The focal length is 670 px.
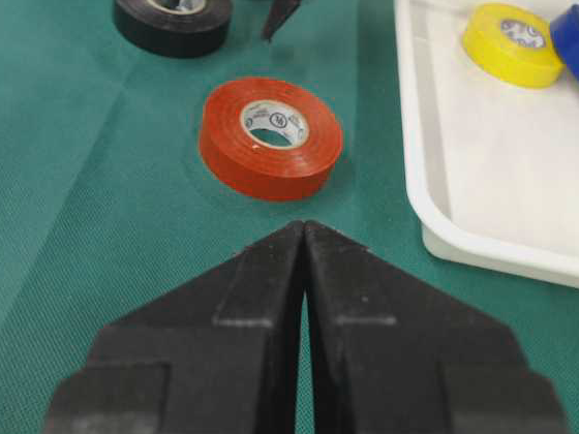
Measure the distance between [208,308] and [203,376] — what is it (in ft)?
0.064

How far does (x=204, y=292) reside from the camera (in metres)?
0.098

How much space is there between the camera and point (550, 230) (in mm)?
382

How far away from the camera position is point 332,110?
1.325 ft

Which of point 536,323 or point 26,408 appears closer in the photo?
point 26,408

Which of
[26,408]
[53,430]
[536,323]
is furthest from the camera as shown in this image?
[536,323]

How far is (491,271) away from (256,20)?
0.742 feet

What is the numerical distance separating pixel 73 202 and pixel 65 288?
0.048 metres

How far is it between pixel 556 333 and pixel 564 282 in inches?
1.04

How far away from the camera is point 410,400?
0.070 metres

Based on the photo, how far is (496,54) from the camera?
0.468 meters

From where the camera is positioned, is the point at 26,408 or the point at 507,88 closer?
the point at 26,408

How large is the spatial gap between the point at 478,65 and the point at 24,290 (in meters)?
0.347

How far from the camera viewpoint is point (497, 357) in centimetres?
7.7

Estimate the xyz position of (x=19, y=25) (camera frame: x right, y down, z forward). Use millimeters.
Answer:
(-153, -109, 383)

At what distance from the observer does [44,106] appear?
1.134ft

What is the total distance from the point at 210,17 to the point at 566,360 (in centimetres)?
27.7

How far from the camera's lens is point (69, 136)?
0.336m

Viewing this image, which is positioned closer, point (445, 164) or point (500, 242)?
point (500, 242)

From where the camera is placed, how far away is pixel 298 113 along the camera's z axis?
1.201 feet

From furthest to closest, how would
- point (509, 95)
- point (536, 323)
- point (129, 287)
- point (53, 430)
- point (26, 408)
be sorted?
point (509, 95) > point (536, 323) > point (129, 287) > point (26, 408) > point (53, 430)

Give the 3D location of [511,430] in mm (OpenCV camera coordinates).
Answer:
(22, 21, 65)

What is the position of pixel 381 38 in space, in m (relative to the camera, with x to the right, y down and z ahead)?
(0.064, -0.125, 0.471)
